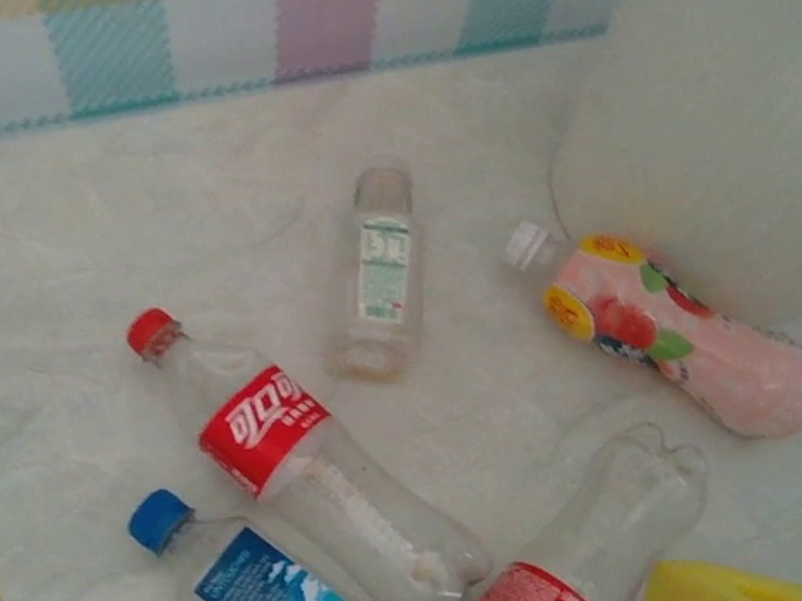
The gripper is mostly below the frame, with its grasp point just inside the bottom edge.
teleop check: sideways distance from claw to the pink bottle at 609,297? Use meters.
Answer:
right by 0.182 metres
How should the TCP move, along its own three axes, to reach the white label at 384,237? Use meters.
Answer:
right by 0.043 metres, down by 0.054 metres, forward by 0.342 metres
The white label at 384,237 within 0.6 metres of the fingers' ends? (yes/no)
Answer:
yes
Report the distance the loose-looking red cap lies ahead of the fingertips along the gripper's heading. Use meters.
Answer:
~0.300 metres
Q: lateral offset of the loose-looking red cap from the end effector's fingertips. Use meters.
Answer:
left by 0.095 metres
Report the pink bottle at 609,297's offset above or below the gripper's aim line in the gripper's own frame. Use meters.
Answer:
down by 0.084 metres
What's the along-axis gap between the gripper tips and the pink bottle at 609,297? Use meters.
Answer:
~0.317 metres
